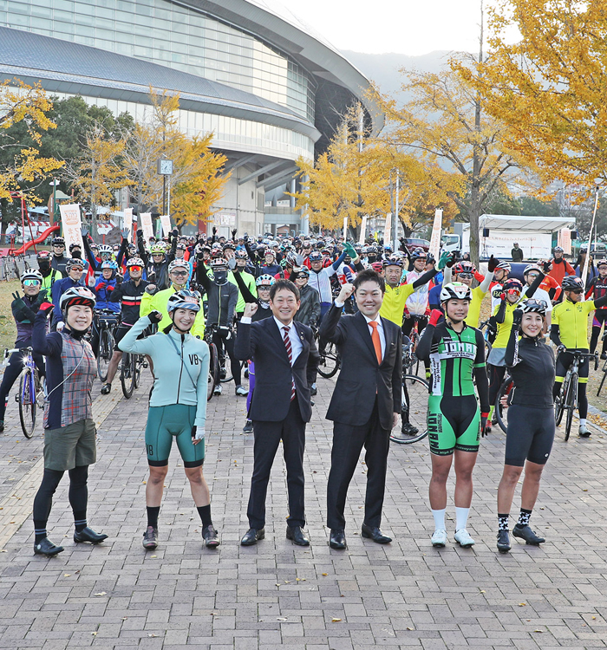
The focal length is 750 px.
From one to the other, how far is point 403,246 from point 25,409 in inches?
457

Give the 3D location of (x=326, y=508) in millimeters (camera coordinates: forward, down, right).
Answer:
(6773, 1661, 208)

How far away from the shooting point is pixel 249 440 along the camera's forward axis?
9.15m

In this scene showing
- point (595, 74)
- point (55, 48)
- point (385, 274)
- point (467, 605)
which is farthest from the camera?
point (55, 48)

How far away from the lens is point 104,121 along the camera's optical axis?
5162 centimetres

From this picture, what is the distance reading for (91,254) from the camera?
47.0 feet

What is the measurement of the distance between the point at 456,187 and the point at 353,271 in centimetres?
1470

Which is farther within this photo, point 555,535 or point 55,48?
point 55,48

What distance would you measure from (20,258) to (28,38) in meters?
45.5

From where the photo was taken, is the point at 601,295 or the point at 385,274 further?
the point at 601,295

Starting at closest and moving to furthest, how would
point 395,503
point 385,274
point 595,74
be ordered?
point 395,503 → point 385,274 → point 595,74

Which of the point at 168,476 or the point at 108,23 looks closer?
the point at 168,476

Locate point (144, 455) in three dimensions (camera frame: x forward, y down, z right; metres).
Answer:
(8.35, 1.46, -1.78)

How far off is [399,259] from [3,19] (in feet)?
246

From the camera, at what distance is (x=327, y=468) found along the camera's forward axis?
26.4ft

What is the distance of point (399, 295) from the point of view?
10.1 metres

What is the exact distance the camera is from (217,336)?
38.6 ft

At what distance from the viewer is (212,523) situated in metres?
6.33

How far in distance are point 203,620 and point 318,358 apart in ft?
7.50

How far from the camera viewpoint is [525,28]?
1438 cm

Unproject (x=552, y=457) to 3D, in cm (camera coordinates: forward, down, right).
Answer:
(870, 154, 290)

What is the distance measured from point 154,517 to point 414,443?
14.2ft

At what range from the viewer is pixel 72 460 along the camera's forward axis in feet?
18.5
